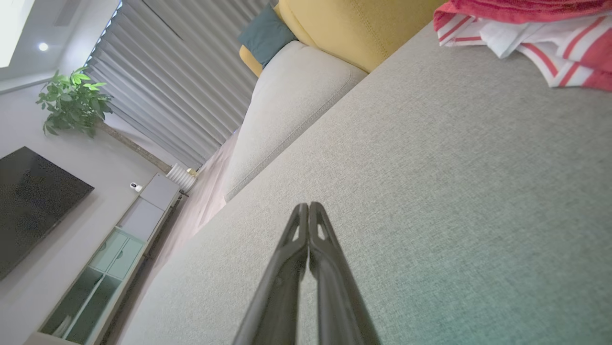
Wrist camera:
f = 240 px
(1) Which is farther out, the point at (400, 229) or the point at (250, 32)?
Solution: the point at (250, 32)
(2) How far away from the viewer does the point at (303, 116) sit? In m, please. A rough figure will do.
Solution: approximately 0.61 m
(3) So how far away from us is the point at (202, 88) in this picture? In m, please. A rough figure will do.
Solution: approximately 3.49 m
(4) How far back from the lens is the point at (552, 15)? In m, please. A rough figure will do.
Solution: approximately 0.14 m
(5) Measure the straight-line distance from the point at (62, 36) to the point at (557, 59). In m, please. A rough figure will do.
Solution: approximately 4.69 m
